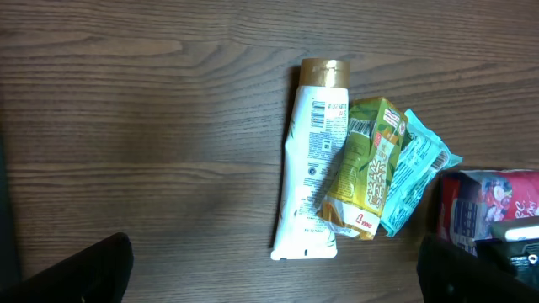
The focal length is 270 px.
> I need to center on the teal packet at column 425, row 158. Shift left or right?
From the hand's current position, the teal packet at column 425, row 158 is to the right.
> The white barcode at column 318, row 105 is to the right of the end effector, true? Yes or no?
yes
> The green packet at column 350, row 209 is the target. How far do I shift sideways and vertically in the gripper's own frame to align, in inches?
To center the green packet at column 350, row 209 on the tool axis, the gripper moves 3 inches to the right and 3 inches down.
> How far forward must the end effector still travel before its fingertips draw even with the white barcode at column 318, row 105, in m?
The axial distance from the jaws to the white barcode at column 318, row 105 is 0.18 metres.
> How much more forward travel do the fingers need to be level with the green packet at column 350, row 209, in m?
Only counting the approach direction, the green packet at column 350, row 209 is forward of the fingertip plane by 0.12 metres.
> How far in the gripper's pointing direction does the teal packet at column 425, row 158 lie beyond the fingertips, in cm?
In the gripper's forward direction, the gap from the tips to the teal packet at column 425, row 158 measures 19 centimetres.
